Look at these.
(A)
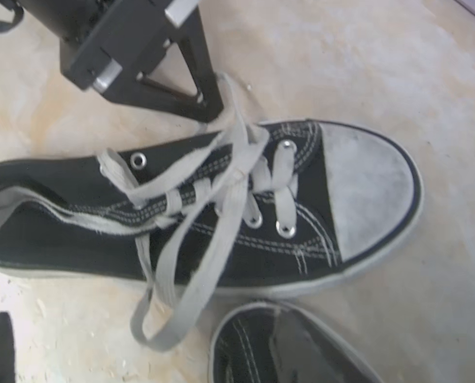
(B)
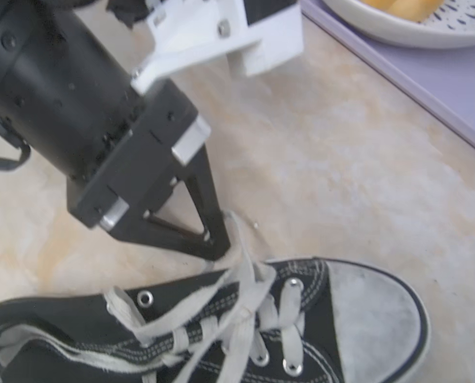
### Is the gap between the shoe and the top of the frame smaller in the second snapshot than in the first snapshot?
No.

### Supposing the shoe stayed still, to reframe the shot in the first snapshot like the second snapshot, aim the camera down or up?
Up.

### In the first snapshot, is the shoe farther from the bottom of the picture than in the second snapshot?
Yes.

